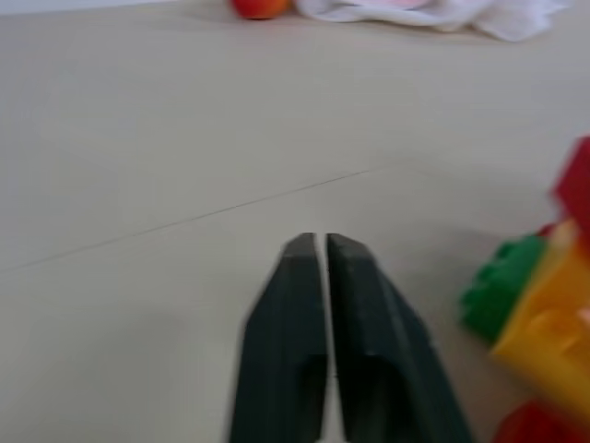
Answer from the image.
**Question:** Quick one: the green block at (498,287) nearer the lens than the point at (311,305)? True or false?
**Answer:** False

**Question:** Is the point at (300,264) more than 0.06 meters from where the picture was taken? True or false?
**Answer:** True

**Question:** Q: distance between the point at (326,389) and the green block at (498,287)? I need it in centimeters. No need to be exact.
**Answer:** Just about 7 centimeters.

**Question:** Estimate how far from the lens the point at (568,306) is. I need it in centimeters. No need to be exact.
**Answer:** Its depth is about 9 centimeters.

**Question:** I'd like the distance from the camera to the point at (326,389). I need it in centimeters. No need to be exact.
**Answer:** 7 centimeters or so.

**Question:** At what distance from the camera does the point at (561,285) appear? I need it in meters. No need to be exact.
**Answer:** Close to 0.10 meters.

